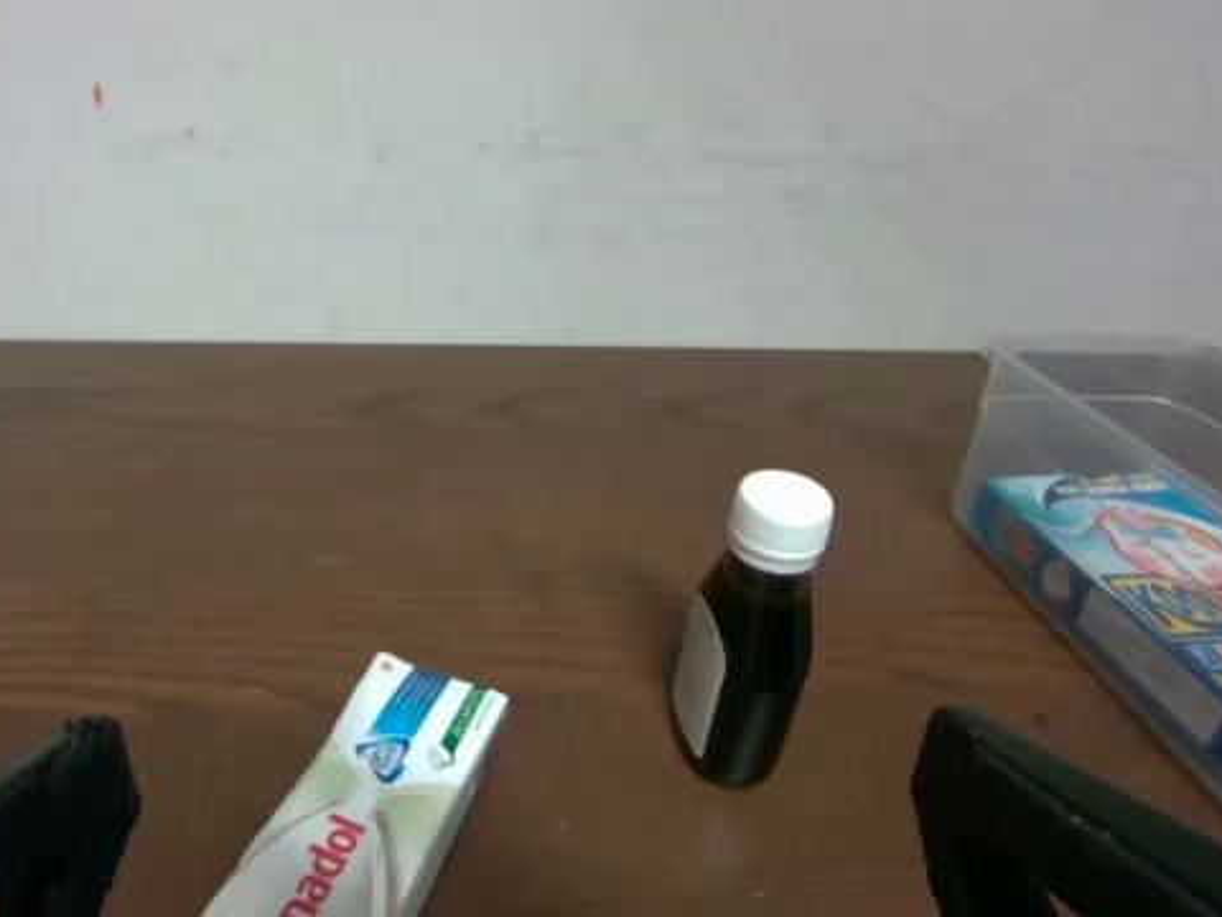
Out of the container located at (1136, 485) and the toothpaste box located at (350, 849), which is closer in? The toothpaste box
teleop here, will the dark bottle fit between the pads at 6 centimetres open? (yes/no) Yes
